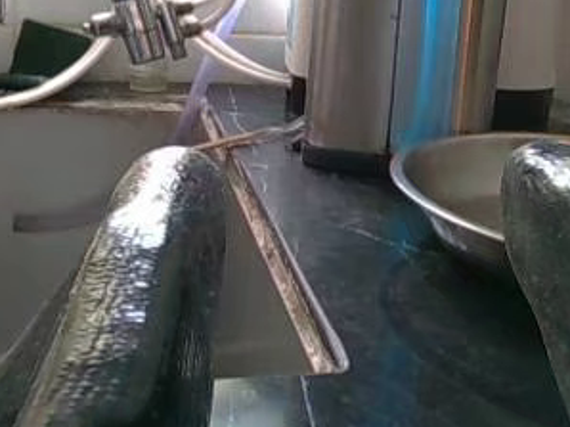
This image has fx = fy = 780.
**I need to know which is nearer the camera, the surface at (540, 284) or the surface at (299, 244).**
The surface at (540, 284)

**Does the surface at (406, 96) appear deeper in the image than the surface at (379, 314)?**
Yep

**Need depth of the surface at (525, 270) from the camera. I need it in cm.**
Approximately 10.0 centimeters

**Is the surface at (23, 404) in front of the surface at (324, 280), as seen from the camera?**
Yep

**I'm wondering how far the surface at (379, 314) is from the surface at (299, 244). I need it in cm.**
Approximately 7.1 centimeters

**How far is the surface at (23, 404) located from the surface at (324, 280)? I need it in cm.**
Approximately 25.1 centimeters

